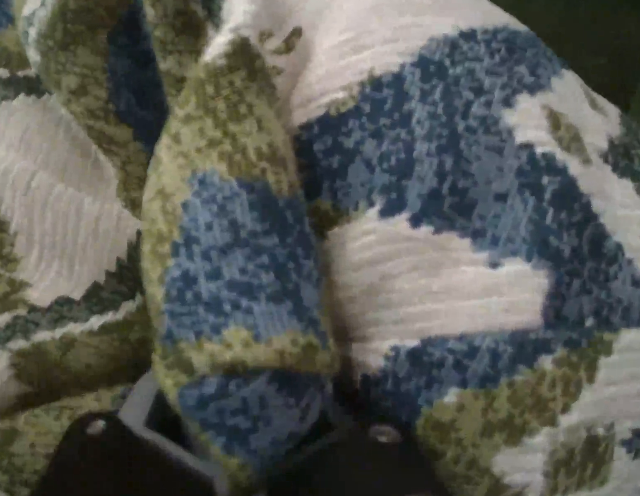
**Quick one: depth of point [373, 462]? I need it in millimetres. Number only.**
72

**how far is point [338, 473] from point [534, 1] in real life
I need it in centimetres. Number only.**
67.9

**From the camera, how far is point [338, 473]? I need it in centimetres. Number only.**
6.9

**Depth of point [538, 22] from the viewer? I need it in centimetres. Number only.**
53.8

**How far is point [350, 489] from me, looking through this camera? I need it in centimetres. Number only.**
6.5

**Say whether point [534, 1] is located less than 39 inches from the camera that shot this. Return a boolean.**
true

